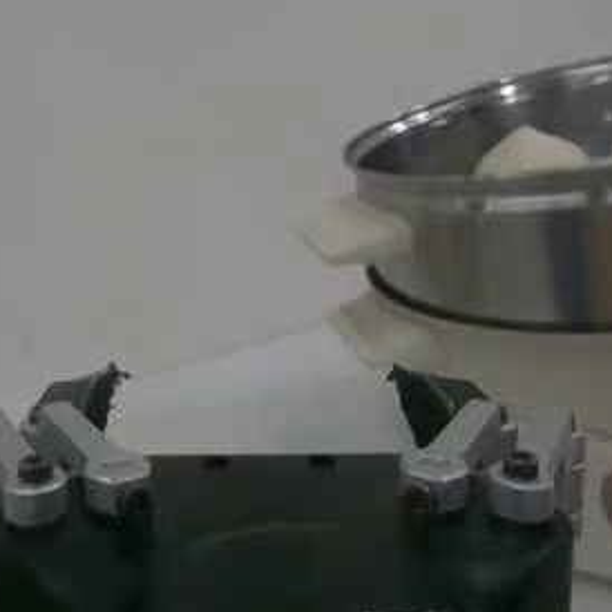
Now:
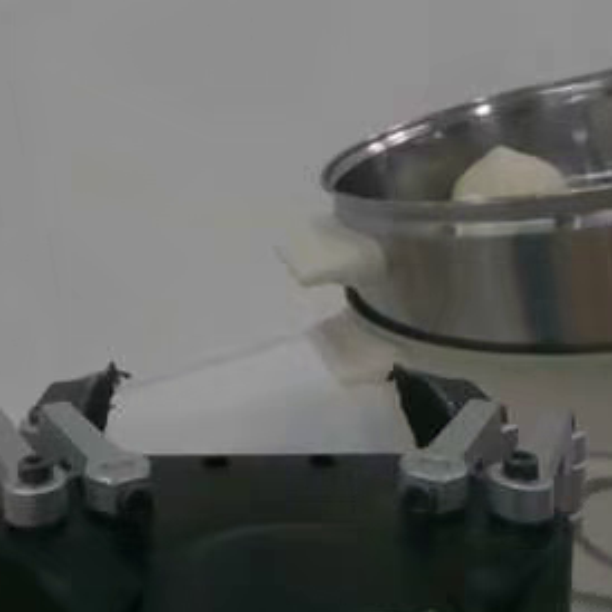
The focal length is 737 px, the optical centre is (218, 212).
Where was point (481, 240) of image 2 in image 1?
[511, 215]
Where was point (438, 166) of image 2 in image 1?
[461, 147]
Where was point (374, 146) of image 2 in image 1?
[396, 125]
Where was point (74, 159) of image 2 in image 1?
[83, 145]
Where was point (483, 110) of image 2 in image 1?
[507, 91]
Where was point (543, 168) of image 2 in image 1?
[569, 149]
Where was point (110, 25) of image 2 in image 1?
[120, 9]
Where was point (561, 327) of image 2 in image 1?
[594, 305]
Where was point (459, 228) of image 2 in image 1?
[488, 204]
